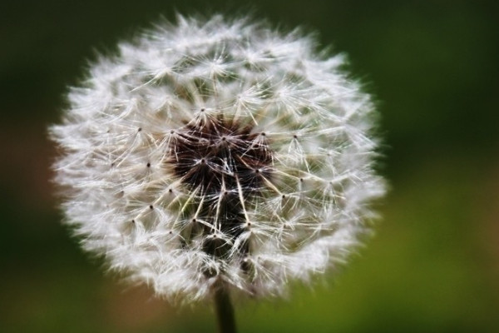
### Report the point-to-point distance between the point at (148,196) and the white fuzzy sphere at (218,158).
11 millimeters

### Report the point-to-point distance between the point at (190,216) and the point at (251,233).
8 millimeters

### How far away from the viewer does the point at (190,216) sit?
126 millimeters

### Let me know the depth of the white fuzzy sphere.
126 millimeters

